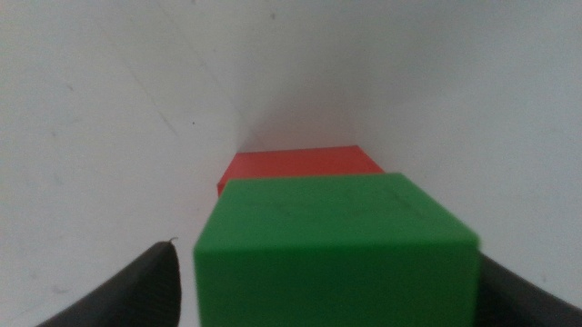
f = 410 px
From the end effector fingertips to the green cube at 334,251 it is 0.043 m.
